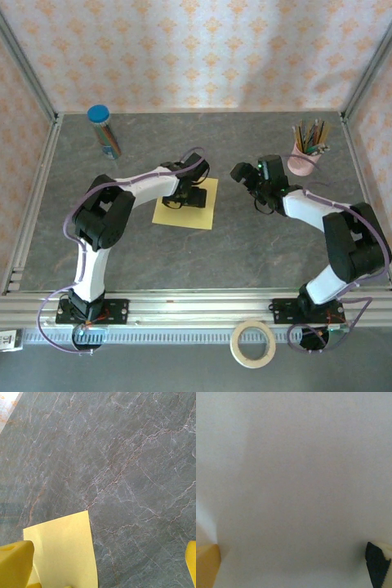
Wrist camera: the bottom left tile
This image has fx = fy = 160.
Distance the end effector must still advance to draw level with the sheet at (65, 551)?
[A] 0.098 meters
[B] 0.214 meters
[A] 0.098 meters
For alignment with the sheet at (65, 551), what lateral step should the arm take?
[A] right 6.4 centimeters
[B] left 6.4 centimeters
[B] left 6.4 centimeters
